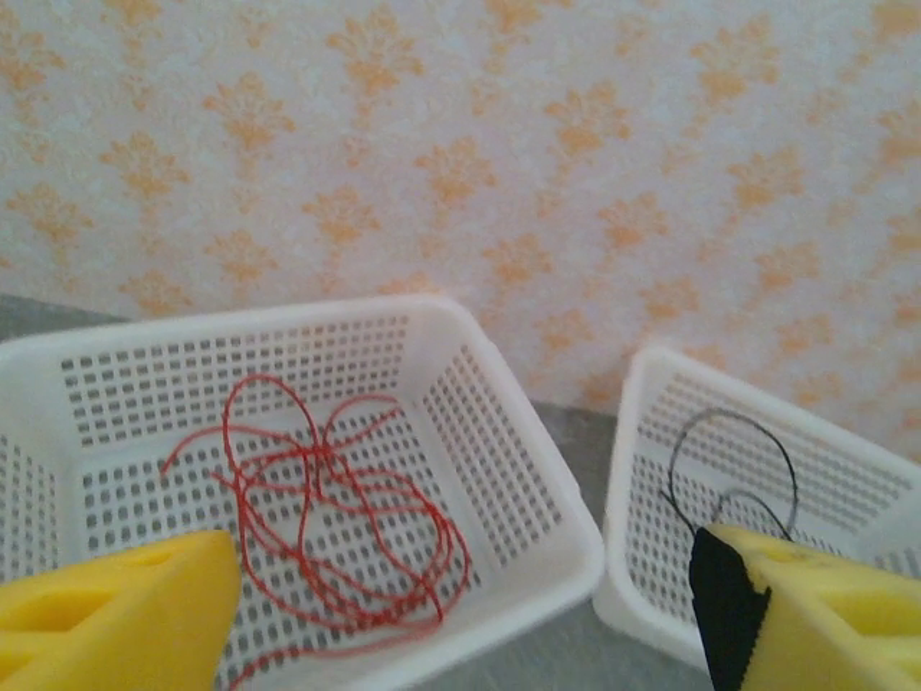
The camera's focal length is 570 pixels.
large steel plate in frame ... NO.
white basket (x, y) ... (569,526)
